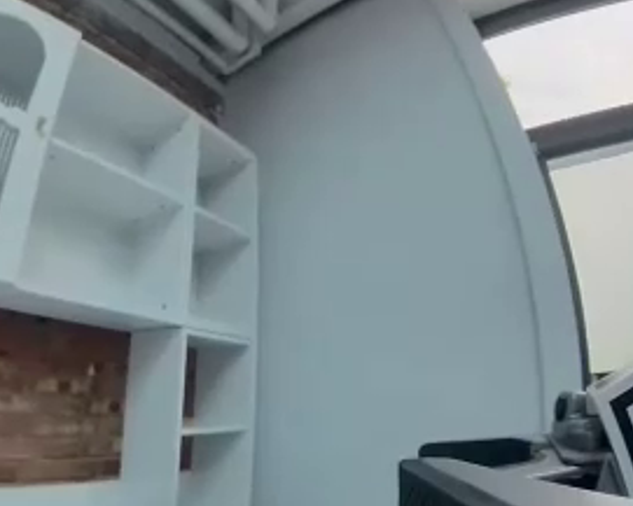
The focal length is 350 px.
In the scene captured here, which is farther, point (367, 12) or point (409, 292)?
point (367, 12)

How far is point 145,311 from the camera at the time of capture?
2.282 ft

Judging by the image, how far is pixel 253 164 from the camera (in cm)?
124.9

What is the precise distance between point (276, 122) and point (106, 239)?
91.7 centimetres

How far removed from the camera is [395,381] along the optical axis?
3.101ft

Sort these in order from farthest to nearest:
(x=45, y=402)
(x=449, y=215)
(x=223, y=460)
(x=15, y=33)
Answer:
(x=449, y=215) > (x=223, y=460) > (x=45, y=402) > (x=15, y=33)

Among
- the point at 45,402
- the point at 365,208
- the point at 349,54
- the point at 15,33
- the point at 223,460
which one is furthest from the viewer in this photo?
the point at 349,54

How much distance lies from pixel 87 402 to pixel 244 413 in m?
0.453

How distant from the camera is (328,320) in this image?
1.083 meters

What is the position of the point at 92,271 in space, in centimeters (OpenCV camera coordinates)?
(-59.2, 4.0, 81.9)

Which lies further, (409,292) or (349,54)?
(349,54)

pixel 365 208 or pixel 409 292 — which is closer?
pixel 409 292

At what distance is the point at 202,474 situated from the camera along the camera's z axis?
3.001ft

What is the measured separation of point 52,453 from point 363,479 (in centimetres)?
83.3

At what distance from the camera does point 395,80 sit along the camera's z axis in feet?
4.284

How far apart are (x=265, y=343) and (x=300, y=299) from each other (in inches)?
7.21

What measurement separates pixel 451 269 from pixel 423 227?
0.484ft

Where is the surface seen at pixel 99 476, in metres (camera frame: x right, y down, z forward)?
(-0.570, 0.640, 0.742)

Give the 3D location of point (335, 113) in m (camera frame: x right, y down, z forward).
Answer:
(0.088, -0.532, 1.378)

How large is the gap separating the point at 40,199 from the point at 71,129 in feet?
0.823

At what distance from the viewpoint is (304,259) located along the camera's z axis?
1.214 metres

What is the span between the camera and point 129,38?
1.266 metres

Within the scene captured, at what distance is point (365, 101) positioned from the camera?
133.1 centimetres
